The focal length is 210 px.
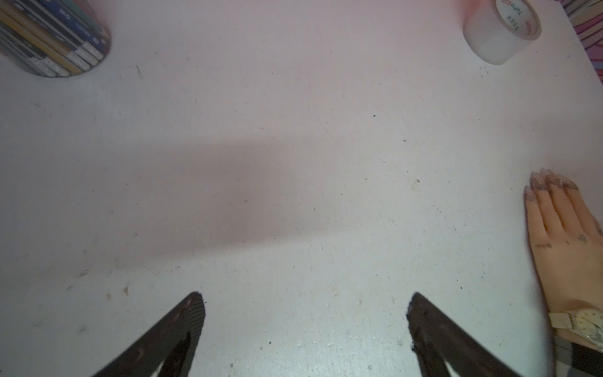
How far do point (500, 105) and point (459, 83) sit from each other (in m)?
0.077

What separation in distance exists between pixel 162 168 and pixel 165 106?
0.205 ft

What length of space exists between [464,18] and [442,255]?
392 millimetres

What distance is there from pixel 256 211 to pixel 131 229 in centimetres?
10.6

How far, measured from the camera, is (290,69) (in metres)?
0.258

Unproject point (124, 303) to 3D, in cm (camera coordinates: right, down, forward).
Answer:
(-14.2, 8.8, 16.9)

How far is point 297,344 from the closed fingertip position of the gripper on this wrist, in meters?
0.125

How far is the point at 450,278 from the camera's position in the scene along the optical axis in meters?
0.238

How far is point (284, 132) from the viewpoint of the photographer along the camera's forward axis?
0.235 meters

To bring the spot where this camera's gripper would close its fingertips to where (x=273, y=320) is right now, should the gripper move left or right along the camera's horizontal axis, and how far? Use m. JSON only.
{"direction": "left", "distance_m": 0.025}

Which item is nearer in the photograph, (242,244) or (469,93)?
(242,244)

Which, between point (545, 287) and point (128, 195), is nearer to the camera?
point (128, 195)

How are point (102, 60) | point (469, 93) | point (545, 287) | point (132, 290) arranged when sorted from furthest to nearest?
point (469, 93), point (545, 287), point (102, 60), point (132, 290)

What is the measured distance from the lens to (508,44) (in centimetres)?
32.3

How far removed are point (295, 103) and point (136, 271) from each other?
0.217m

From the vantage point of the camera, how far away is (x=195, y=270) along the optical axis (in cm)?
18.5

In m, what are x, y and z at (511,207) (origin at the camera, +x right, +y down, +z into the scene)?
(0.284, 0.028, 0.284)

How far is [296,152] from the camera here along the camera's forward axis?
233mm

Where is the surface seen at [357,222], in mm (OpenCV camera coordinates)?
(62, 38, 229)

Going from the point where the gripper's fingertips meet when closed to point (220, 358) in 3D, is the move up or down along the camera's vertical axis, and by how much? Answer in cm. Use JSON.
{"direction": "down", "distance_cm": 8.4}

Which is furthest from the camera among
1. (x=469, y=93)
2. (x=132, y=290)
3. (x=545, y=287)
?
(x=469, y=93)

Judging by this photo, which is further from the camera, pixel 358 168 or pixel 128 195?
pixel 358 168

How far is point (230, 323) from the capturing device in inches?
7.14

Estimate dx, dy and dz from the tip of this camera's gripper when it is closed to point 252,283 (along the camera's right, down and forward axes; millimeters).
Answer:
(-45, 33, 97)

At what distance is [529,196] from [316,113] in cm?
31.3

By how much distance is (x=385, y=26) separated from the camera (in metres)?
0.316

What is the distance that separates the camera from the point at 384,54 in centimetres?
30.1
